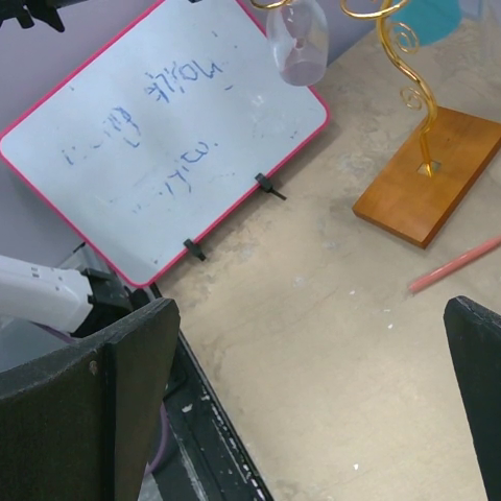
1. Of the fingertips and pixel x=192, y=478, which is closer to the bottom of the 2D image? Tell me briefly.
Pixel x=192, y=478 is closer to the bottom edge than the fingertips.
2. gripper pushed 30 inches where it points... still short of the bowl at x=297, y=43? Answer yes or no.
no
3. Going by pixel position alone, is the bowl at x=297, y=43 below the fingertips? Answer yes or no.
No.
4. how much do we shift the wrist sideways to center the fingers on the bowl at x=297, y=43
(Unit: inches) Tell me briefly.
0.7 inches left, roughly.
